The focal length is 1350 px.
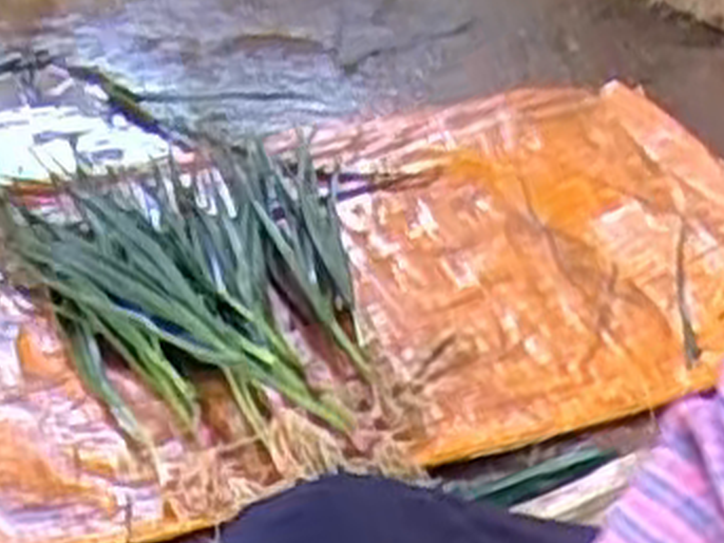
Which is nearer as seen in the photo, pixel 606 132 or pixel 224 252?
pixel 224 252

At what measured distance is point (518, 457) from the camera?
0.978 metres

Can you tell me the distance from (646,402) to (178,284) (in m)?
0.380

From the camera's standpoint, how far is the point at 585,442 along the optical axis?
0.990m

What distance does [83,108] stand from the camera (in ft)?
4.586

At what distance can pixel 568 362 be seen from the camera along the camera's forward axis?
1075 millimetres

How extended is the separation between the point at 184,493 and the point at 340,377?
162 millimetres

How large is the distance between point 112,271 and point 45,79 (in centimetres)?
45.5

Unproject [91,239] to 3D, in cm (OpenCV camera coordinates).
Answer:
(-23.6, -2.8, 117.1)

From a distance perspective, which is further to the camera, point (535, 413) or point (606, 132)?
point (606, 132)

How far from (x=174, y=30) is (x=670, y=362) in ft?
2.459

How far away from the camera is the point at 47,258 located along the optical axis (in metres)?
1.158

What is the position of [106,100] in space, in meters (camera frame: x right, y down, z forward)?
(-0.271, -0.181, 1.422)

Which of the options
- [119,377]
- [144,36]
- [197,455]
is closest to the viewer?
[197,455]

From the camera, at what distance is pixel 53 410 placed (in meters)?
1.002

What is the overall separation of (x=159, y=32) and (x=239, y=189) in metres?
0.332

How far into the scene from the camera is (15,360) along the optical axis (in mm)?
1057

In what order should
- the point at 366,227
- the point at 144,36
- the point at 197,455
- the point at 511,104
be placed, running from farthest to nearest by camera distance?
the point at 144,36
the point at 511,104
the point at 366,227
the point at 197,455

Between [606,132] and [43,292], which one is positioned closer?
[43,292]

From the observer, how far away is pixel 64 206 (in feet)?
4.054

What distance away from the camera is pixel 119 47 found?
1514mm

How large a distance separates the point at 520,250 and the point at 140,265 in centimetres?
33.4

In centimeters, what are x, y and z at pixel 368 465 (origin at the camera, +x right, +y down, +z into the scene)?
(0.4, 13.5, 93.6)
